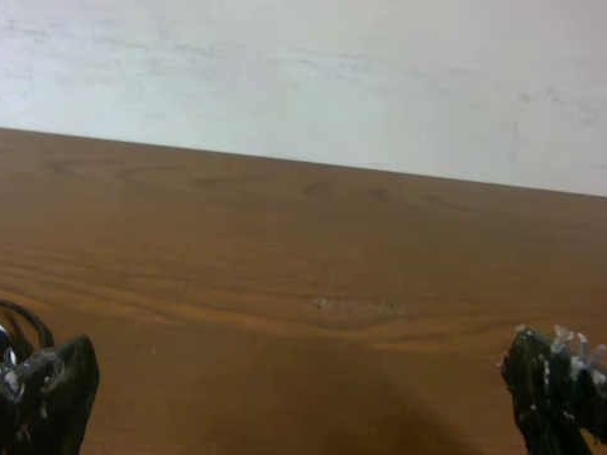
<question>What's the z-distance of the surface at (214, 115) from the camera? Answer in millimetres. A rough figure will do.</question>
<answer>587 mm</answer>
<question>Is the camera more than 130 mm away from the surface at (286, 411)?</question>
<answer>yes</answer>
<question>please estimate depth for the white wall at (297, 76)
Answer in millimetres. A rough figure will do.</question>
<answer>557 mm</answer>
